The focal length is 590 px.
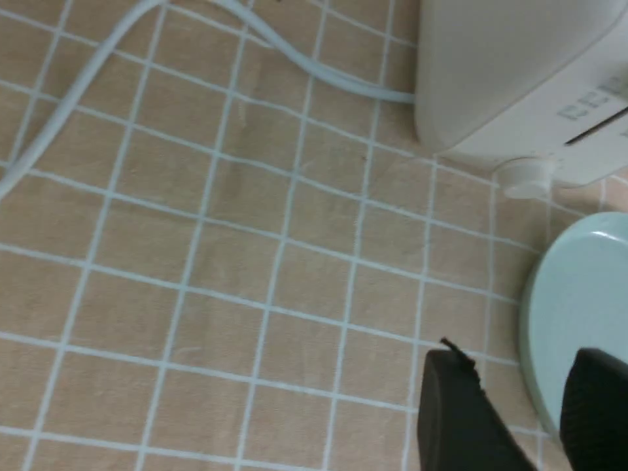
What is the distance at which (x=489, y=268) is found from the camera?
1.329 ft

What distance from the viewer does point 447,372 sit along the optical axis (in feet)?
0.334

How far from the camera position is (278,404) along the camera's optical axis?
31.3 cm

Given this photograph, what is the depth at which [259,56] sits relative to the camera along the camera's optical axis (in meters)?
0.360

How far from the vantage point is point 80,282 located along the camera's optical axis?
28.1cm

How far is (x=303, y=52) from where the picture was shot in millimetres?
372

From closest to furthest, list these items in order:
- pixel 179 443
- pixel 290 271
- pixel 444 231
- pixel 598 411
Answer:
1. pixel 598 411
2. pixel 179 443
3. pixel 290 271
4. pixel 444 231

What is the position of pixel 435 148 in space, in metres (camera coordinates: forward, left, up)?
(0.368, -0.074, 0.053)

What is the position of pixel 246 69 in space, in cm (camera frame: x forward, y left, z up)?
(35.3, 4.1, 9.9)

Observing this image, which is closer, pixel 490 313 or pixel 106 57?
pixel 106 57

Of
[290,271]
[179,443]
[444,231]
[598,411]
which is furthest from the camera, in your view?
[444,231]

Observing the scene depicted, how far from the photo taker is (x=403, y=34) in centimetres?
41.8

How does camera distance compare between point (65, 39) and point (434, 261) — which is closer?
point (65, 39)

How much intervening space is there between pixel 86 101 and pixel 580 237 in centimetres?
34.7

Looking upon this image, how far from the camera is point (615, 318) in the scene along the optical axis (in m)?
0.438

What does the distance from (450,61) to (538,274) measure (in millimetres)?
151

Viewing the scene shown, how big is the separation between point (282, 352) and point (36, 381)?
0.123 metres

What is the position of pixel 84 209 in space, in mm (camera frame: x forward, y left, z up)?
(290, 114, 13)

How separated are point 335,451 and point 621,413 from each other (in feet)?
0.792

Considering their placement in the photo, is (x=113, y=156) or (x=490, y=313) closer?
(x=113, y=156)

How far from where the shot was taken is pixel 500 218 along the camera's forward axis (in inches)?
16.57

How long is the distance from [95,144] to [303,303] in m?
0.140
